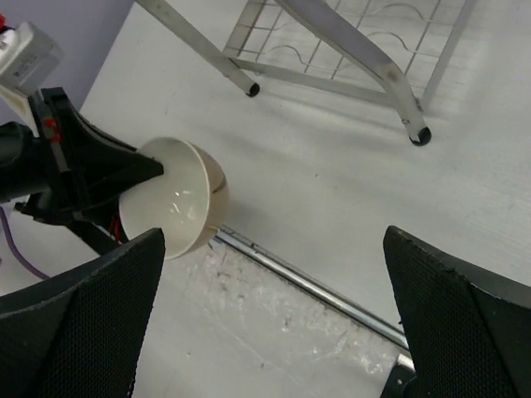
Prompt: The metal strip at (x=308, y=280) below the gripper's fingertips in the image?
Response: Yes.

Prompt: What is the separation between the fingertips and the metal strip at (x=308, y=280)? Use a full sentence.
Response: Right now, the metal strip at (x=308, y=280) is 305 mm from the gripper tips.

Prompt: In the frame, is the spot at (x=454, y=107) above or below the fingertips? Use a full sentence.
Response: The spot at (x=454, y=107) appears above the fingertips in the frame.

